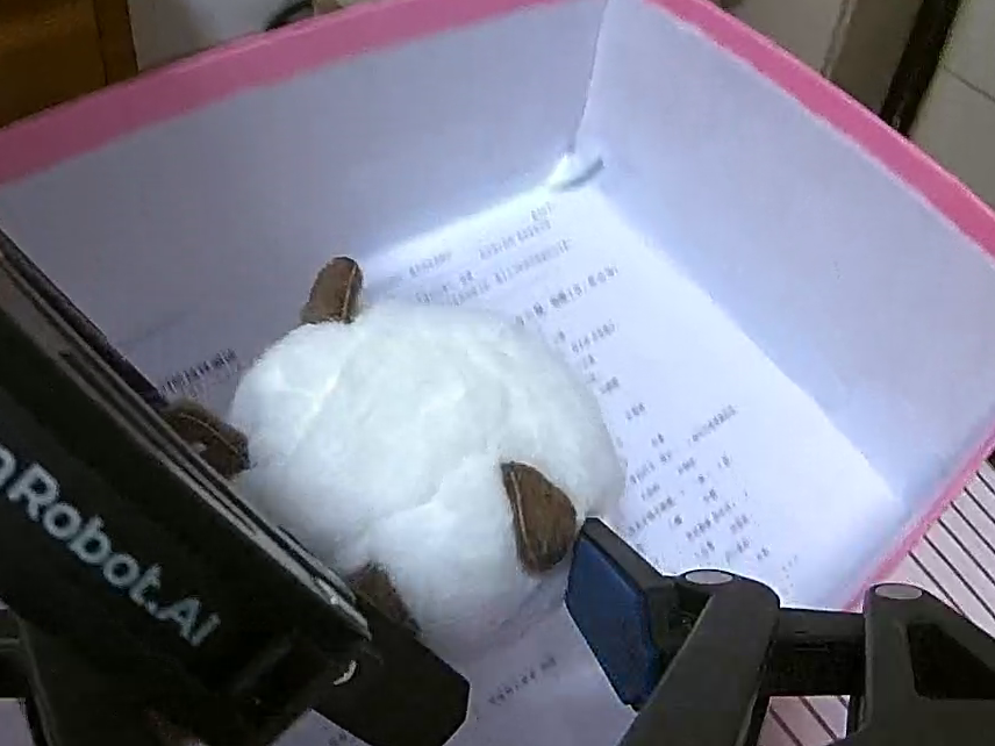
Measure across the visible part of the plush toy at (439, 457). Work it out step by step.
Real size ≈ 6.2 cm
Edges: (289, 333), (565, 560)
Size in the image = √((565 - 289)² + (560 - 333)²) = 357 px
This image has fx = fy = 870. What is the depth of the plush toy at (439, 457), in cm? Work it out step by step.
Depth = focal length × real size / size in the image = 870 × 6.2 / 357 = 15.1 cm
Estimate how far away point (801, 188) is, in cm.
25.2
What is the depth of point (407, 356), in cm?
14.9
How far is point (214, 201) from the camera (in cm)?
25.5
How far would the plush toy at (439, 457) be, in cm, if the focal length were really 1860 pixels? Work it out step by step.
Depth = focal length × real size / size in the image = 1860 × 6.2 / 357 = 32.3 cm
